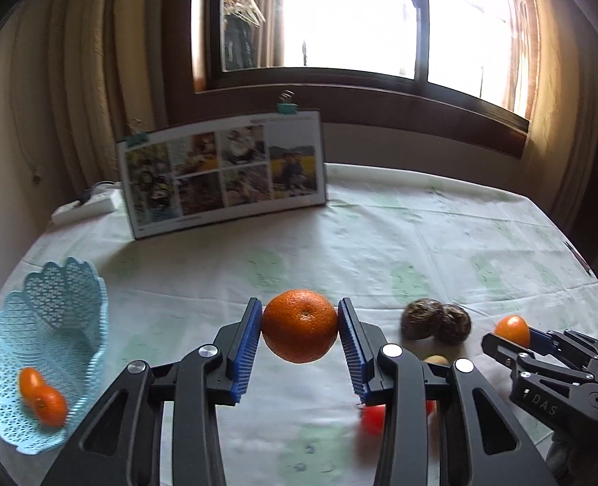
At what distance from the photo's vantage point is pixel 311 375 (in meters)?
0.165

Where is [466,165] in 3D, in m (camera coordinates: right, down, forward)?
(0.561, -0.259, 0.651)

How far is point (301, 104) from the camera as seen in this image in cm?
61.8

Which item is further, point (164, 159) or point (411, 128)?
point (411, 128)

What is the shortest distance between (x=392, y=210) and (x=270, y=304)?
29.2cm

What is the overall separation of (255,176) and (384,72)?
2.204 ft

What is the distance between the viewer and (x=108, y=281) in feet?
0.755

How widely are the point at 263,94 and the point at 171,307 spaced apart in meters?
0.628

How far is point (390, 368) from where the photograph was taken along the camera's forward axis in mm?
71

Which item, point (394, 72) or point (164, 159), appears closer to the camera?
point (164, 159)

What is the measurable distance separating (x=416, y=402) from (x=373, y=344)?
0.108 ft

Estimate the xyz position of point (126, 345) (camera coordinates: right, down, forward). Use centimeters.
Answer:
(-15.9, 9.5, 17.0)

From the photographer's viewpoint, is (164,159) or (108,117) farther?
(108,117)

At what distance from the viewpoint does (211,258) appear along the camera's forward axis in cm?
26.9

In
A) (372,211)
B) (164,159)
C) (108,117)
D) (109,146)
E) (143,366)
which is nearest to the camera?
(143,366)

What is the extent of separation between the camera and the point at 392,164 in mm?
683

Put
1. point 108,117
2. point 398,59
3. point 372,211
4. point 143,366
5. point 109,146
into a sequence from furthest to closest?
point 398,59
point 109,146
point 108,117
point 372,211
point 143,366

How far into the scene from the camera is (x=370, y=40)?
2.009ft

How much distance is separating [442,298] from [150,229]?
372 millimetres

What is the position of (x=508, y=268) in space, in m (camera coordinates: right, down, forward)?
(0.292, 0.035, 0.248)

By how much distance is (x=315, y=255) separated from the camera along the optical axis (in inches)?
10.75

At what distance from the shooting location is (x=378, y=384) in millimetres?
65

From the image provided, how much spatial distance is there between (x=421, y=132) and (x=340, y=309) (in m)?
0.725
